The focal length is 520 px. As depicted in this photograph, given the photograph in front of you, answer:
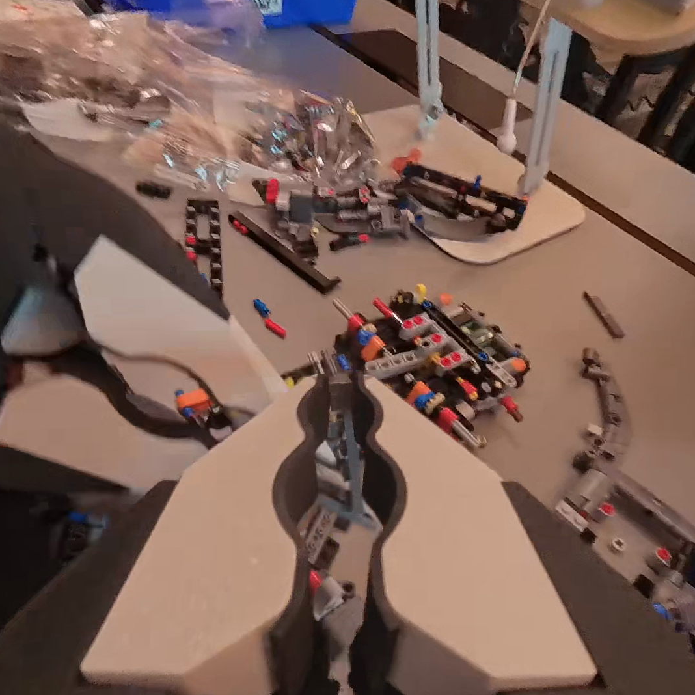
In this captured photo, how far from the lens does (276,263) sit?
380mm

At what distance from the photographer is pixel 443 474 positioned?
9.4cm

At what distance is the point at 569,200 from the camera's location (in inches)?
19.74

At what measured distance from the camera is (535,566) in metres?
0.074

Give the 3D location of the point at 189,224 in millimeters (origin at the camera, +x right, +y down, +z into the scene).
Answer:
(-110, -80, 383)

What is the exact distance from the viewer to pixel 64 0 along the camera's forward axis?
0.651 metres

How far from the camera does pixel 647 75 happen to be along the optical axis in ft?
6.783

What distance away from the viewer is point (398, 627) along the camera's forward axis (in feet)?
0.212

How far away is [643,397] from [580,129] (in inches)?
15.64

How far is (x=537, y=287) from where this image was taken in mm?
407

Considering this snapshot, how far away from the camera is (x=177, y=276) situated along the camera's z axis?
0.156m

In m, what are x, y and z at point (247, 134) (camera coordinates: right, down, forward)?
(-0.076, -0.156, 0.431)

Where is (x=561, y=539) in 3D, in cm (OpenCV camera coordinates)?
(3.4, 3.1, 7.9)
